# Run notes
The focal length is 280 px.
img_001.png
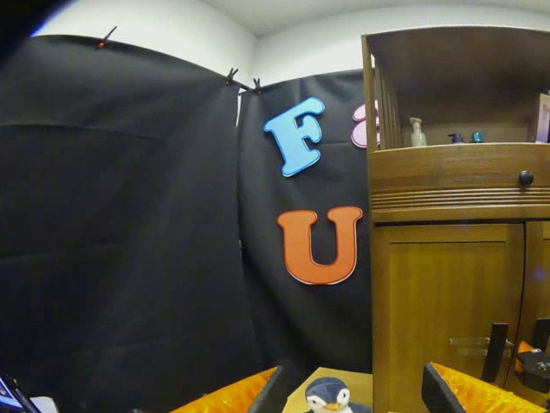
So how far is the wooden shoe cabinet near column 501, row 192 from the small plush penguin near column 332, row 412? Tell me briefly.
It's about 59.3 cm.

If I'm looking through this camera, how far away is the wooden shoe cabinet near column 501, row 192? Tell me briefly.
Estimated at 32.6 cm.

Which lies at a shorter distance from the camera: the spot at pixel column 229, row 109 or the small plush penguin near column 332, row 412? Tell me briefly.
The small plush penguin near column 332, row 412 is in front.

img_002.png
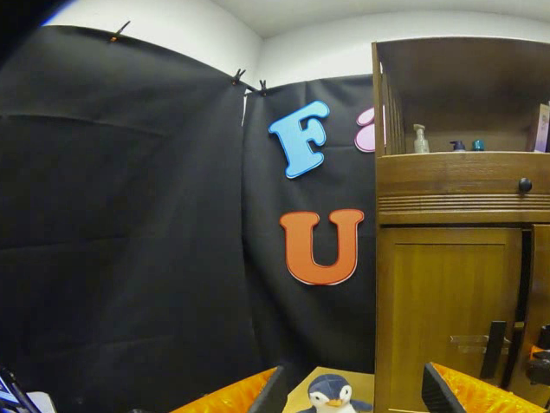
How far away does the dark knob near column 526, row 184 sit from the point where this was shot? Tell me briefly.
It's about 31.5 cm away.

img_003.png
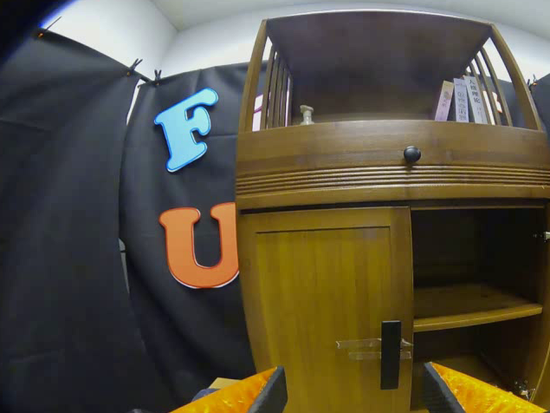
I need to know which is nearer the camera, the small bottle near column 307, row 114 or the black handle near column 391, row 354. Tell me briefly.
The black handle is in front.

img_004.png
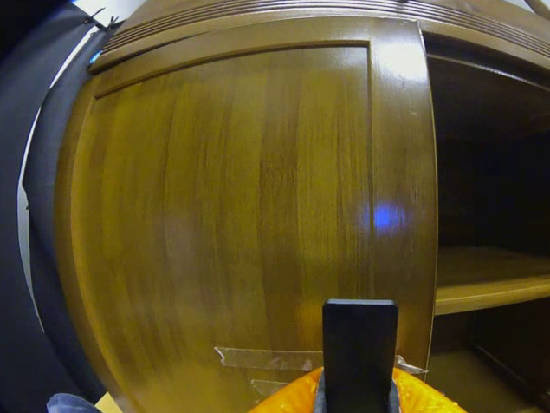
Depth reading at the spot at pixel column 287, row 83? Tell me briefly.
It's 15.1 cm away.

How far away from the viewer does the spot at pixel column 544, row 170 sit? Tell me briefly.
Looks like 24.3 cm.

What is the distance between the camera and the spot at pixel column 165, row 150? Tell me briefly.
16.4 cm, roughly.

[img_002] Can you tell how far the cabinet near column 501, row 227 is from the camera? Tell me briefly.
Estimated at 34.5 cm.

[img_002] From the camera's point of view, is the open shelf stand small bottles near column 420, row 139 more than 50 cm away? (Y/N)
Y

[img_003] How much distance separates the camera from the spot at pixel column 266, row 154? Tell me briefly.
That's 43.2 cm.

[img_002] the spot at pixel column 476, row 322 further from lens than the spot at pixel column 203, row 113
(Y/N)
N

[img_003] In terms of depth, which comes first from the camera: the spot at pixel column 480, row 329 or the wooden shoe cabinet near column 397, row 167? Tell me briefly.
The wooden shoe cabinet near column 397, row 167, I think.

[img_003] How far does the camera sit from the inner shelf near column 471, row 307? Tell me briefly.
It's roughly 36.0 cm from the lens.

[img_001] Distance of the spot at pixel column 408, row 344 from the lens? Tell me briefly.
39.3 cm from the camera.

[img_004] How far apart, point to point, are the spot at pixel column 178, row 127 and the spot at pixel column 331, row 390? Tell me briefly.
It's about 18.3 cm.

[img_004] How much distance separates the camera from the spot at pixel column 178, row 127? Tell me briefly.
Approximately 16.3 cm.

